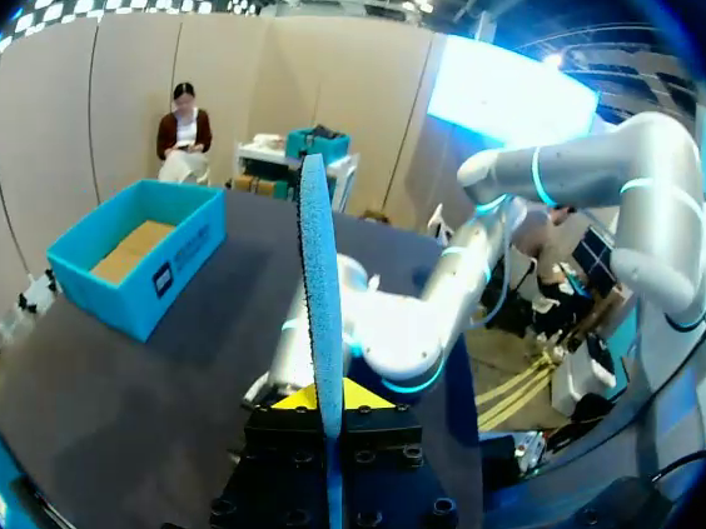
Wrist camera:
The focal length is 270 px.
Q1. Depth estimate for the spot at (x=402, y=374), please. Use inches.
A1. Roughly 10.9 inches

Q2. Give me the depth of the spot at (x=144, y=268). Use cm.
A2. Roughly 33.7 centimetres

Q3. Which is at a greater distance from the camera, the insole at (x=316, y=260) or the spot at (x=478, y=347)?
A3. The spot at (x=478, y=347)

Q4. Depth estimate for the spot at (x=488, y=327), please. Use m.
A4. Roughly 1.819 metres

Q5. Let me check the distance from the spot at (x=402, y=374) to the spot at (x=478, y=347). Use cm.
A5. Roughly 165.2 centimetres

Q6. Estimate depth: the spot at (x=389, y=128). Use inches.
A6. Roughly 76.0 inches

